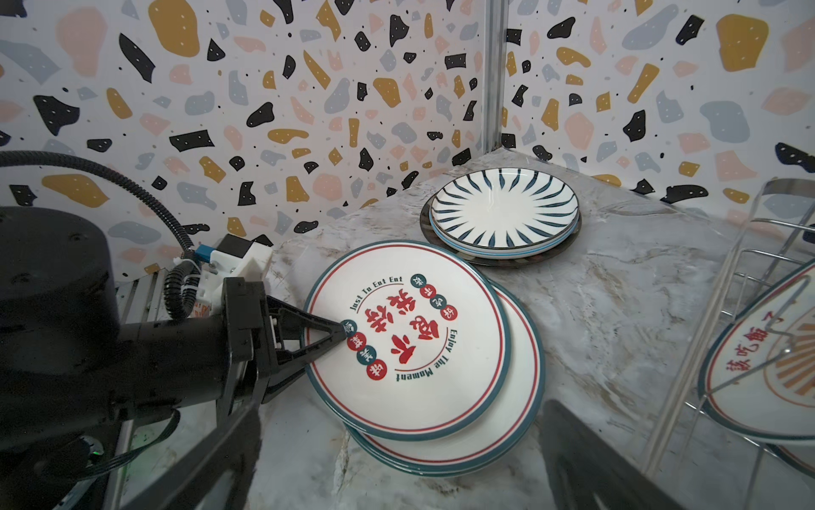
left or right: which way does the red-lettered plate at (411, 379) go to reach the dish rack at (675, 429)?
right

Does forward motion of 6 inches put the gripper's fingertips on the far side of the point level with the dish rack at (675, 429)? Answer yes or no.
yes

